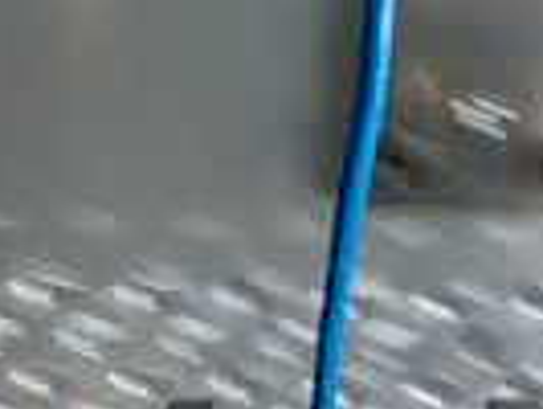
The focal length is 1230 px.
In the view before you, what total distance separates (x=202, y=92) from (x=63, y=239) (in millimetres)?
39

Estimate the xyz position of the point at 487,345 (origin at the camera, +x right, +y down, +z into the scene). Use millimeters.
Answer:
(43, 28, 243)

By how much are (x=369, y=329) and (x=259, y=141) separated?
44mm

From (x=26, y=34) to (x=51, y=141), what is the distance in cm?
1.9

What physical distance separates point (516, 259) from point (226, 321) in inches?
2.29

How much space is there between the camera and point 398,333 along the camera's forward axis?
9.53 inches

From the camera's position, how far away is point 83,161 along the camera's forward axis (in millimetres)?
232

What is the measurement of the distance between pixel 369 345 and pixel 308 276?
19 millimetres

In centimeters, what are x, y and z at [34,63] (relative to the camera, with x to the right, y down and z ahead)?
(-4.2, -2.5, 22.6)

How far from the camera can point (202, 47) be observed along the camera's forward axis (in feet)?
0.737

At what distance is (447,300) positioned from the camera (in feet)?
0.787

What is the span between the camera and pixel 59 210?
0.235 m

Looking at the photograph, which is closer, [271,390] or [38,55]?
[38,55]

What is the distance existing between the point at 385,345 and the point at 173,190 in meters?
0.052

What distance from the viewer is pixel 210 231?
0.236m

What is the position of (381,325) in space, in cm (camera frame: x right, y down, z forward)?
(2.2, 2.4, 24.2)

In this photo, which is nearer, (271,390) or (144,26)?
(144,26)

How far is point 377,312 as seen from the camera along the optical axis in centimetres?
24.1

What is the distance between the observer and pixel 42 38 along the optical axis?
225 millimetres

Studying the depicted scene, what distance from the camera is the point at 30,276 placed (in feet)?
0.785
